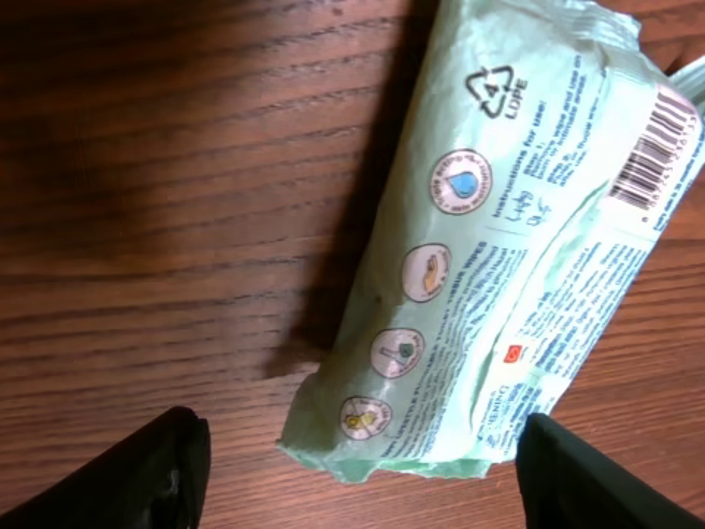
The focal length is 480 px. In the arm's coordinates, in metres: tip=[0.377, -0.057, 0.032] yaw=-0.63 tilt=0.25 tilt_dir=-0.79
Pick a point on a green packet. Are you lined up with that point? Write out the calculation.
Green packet: at (558, 140)
Spot straight below the gripper: (338, 390)
Gap right in the picture ≈ 0.043 m
Gap up in the picture ≈ 0.053 m
Picture right, in the arm's axes = (cos(yaw), sin(yaw)) = (cos(-0.63), sin(-0.63)) = (0.808, -0.589)
Picture up, in the arm's axes = (-sin(yaw), cos(yaw)) = (0.589, 0.808)
Move = gap right · picture right + gap up · picture up = 0.043 · (0.808, -0.589) + 0.053 · (0.589, 0.808) = (0.066, 0.017) m
New position = tip + move = (0.377, -0.057) + (0.066, 0.017) = (0.443, -0.040) m
Length of the move = √(0.066² + 0.017²) = 0.068 m
Lined up (within 0.02 m)? 0.068 ≥ 0.02, so no
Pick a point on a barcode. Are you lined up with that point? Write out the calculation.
Barcode: at (638, 185)
Spot straight below the gripper: (338, 390)
Gap right in the picture ≈ 0.066 m
Gap up in the picture ≈ 0.042 m
Picture right, in the arm's axes = (cos(yaw), sin(yaw)) = (cos(-0.63), sin(-0.63)) = (0.808, -0.589)
Picture up, in the arm's axes = (-sin(yaw), cos(yaw)) = (0.589, 0.808)
Move = gap right · picture right + gap up · picture up = 0.066 · (0.808, -0.589) + 0.042 · (0.589, 0.808) = (0.078, -0.005) m
New position = tip + move = (0.377, -0.057) + (0.078, -0.005) = (0.455, -0.062) m
Length of the move = √(0.078² + (-0.005)²) = 0.078 m
Lined up (within 0.02 m)? 0.078 ≥ 0.02, so no
